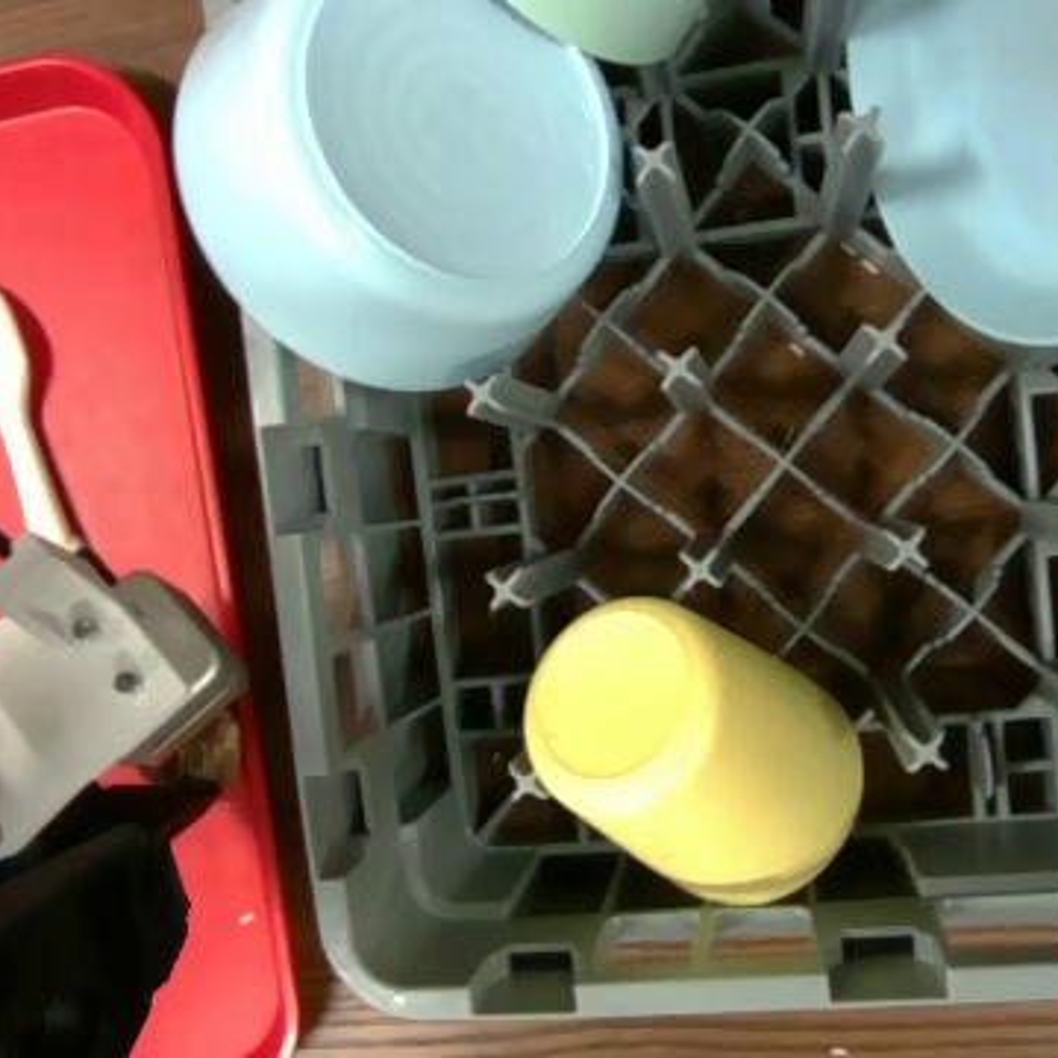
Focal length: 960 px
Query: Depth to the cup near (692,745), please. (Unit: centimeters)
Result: The cup near (692,745) sits 22.7 cm from the camera.
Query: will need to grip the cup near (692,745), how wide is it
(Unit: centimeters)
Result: From the image, the width of the cup near (692,745) is estimated at 6.0 cm.
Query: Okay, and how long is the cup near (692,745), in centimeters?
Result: At its longest, the cup near (692,745) measures roughly 9.7 cm.
